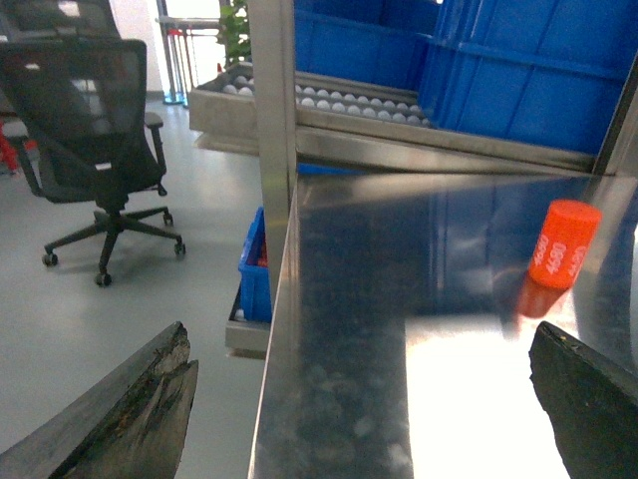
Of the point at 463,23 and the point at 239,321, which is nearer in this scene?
the point at 463,23

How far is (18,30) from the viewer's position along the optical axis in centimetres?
138.7

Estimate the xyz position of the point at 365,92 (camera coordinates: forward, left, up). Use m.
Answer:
(1.148, -0.110, 0.447)

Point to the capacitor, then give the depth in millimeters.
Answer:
[563, 242], 404 millimeters

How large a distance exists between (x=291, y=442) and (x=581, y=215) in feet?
1.13

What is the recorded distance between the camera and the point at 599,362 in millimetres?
80

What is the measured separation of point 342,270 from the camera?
0.45 meters

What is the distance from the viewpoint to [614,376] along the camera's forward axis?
7.5cm

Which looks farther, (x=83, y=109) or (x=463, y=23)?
(x=83, y=109)

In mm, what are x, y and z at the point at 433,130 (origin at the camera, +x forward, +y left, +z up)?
(750, -198, 221)

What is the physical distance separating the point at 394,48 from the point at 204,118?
27.56 inches

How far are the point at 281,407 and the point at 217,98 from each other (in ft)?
1.92

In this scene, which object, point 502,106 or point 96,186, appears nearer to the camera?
point 502,106

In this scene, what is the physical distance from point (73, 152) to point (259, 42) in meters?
1.36

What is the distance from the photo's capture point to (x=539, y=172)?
0.75m

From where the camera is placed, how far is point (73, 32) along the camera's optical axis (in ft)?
4.47

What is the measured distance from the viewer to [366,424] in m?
0.28

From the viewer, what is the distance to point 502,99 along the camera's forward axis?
76.6 cm
